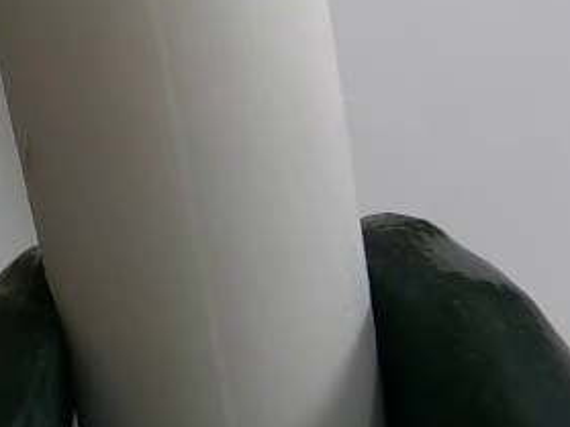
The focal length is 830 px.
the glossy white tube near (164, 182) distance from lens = 69 mm.
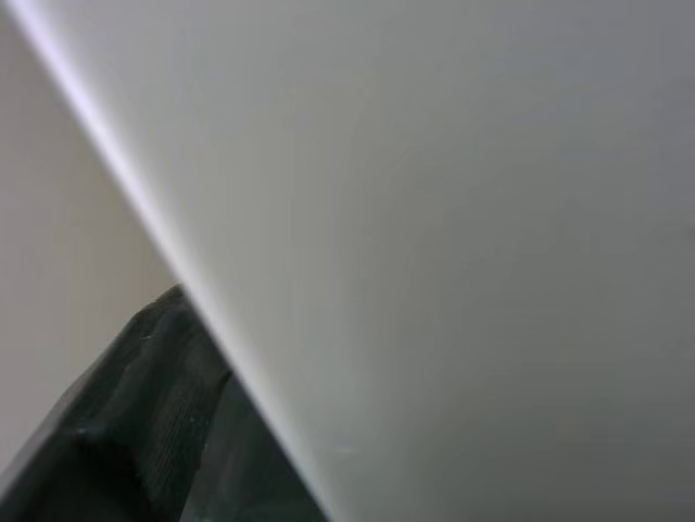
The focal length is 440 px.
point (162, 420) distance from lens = 60 mm.
